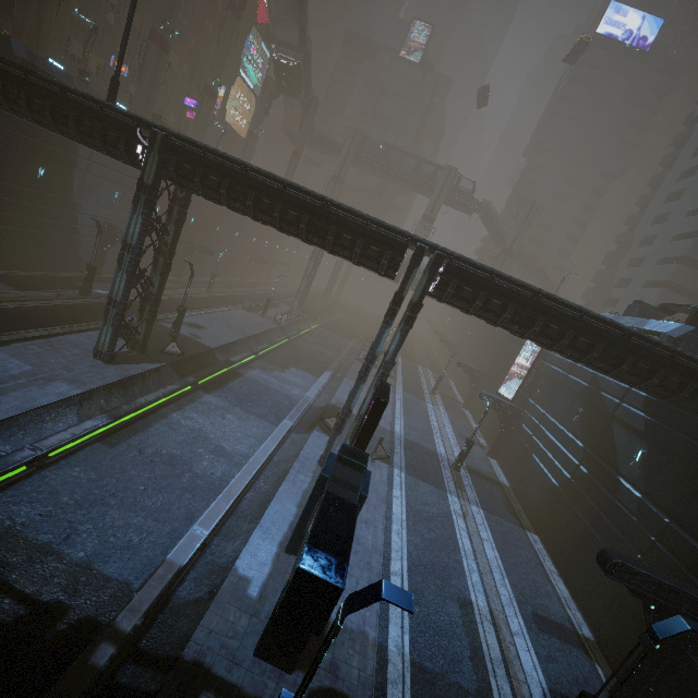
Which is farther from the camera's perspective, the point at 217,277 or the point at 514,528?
the point at 217,277

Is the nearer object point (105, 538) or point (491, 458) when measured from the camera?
point (105, 538)

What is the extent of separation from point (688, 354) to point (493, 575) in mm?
12244

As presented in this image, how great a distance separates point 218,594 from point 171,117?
55405 millimetres

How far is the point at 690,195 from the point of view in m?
42.4

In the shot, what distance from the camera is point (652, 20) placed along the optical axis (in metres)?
60.3

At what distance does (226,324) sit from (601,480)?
102ft

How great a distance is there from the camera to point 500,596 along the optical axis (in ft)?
48.5

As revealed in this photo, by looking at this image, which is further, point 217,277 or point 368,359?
point 217,277

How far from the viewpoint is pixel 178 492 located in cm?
1428

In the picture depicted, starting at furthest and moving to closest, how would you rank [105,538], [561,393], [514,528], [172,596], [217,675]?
[561,393] → [514,528] → [105,538] → [172,596] → [217,675]

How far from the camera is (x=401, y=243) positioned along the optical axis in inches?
591

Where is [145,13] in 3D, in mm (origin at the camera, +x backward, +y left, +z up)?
(-37562, 21892, 36095)

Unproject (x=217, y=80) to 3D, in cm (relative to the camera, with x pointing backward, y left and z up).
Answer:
(-4209, 1585, 3243)

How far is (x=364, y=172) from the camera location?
6756 cm

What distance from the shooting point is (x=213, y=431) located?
19.1 metres

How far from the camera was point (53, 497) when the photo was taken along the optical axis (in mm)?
11922

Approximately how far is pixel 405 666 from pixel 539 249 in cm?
7342

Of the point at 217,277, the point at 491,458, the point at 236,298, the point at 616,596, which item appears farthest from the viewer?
the point at 217,277

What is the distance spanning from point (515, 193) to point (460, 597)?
7608 centimetres

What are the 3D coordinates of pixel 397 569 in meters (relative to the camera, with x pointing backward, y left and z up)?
(-13.75, -1.91, -8.70)

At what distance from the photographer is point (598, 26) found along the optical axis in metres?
61.4

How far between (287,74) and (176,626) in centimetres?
5959
